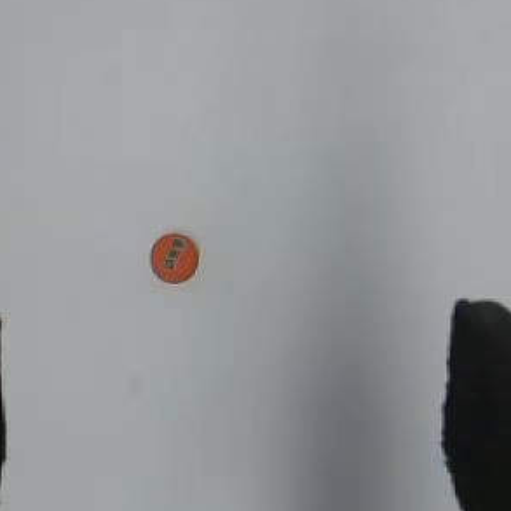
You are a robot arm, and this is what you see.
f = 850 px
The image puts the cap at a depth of 528 millimetres.
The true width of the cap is 30 millimetres.
